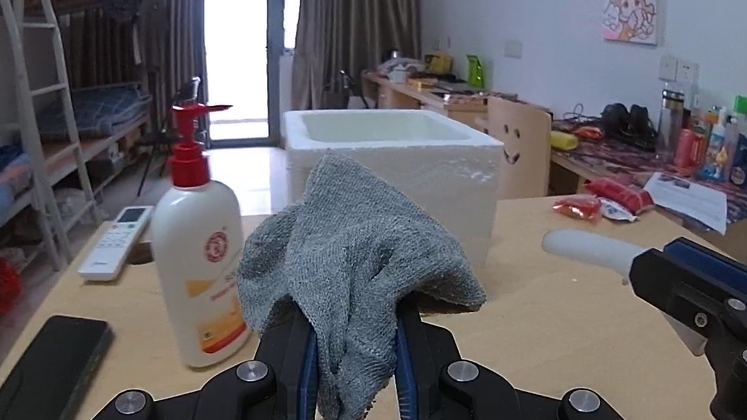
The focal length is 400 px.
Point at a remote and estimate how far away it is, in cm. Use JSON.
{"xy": [107, 258], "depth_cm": 38.9}
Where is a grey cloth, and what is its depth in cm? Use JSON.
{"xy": [346, 252], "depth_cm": 10.6}
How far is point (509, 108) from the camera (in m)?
1.131
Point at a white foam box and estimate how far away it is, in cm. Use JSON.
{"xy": [434, 157], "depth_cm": 30.4}
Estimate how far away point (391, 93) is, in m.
2.637
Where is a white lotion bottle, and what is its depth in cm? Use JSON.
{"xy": [197, 226], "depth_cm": 25.0}
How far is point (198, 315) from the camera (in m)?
0.265
